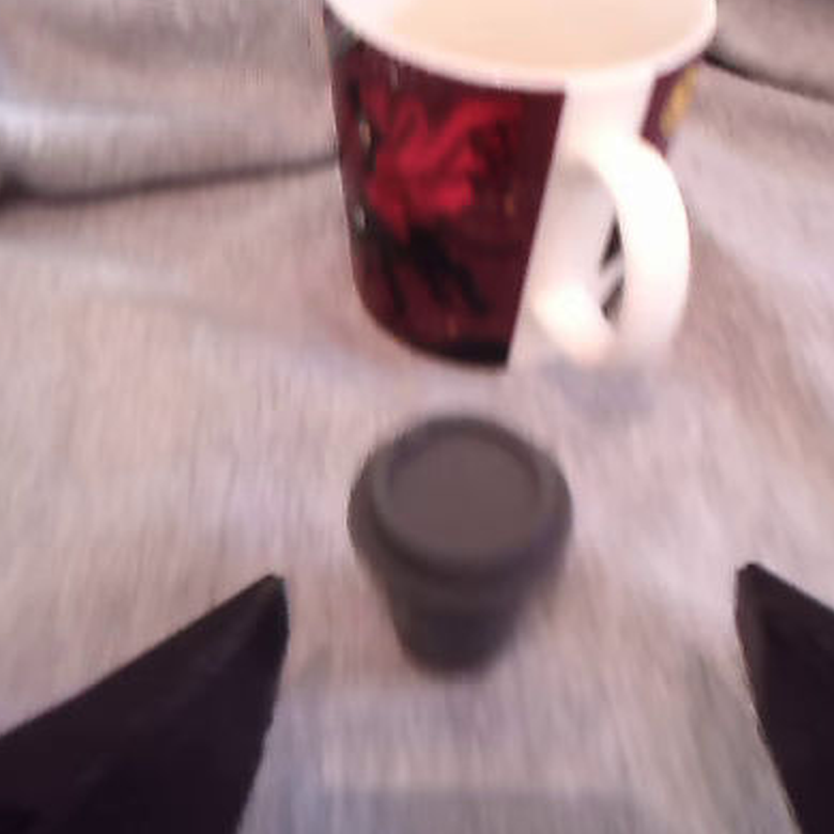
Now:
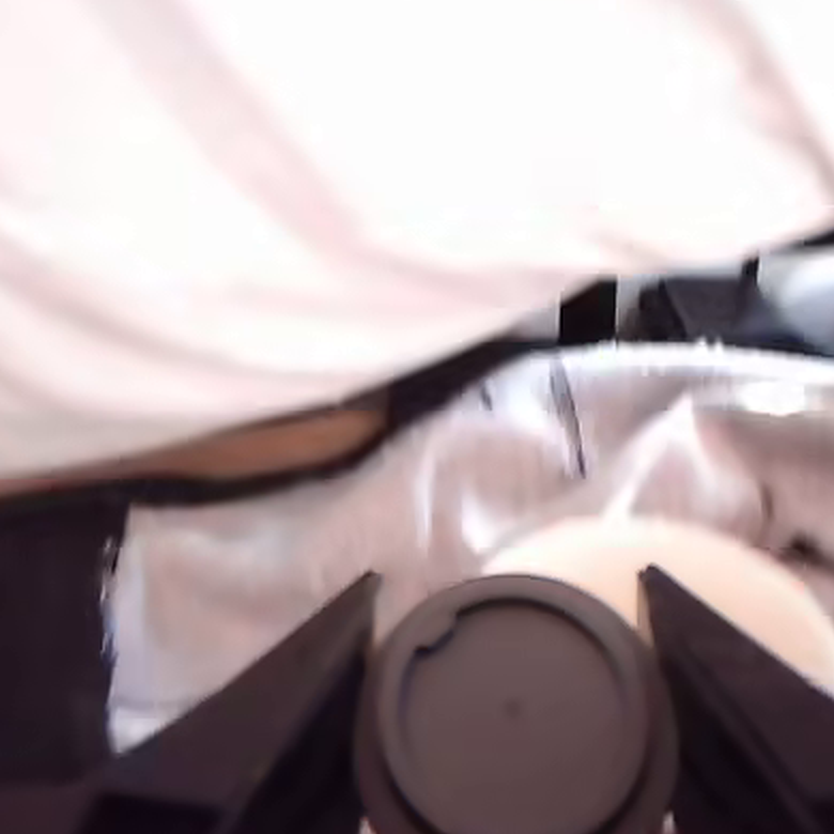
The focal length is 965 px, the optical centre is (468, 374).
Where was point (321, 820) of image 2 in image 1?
on the gripper
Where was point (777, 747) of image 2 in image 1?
on the gripper
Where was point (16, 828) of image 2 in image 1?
on the gripper
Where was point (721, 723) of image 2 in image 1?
on the gripper
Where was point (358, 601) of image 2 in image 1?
on the gripper
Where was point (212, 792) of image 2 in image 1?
on the gripper
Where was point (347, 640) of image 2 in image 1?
on the gripper
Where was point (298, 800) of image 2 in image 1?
on the gripper
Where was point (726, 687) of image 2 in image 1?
on the gripper
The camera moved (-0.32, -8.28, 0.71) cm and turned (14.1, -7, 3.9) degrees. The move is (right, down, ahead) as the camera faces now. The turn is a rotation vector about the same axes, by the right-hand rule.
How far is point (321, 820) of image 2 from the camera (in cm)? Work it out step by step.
Same point in image 1: it moves with the camera, so can't triangulate
Estimated depth ≈ 10.1 cm
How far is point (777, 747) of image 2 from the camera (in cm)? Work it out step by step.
Same point in image 1: it moves with the camera, so can't triangulate
Estimated depth ≈ 8.4 cm
